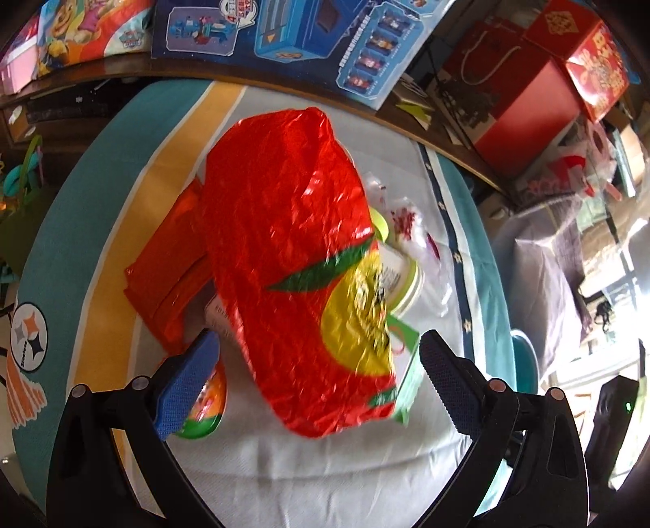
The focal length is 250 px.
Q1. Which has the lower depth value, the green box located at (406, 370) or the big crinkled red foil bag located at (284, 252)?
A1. big crinkled red foil bag

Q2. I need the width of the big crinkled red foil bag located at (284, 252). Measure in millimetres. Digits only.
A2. 80

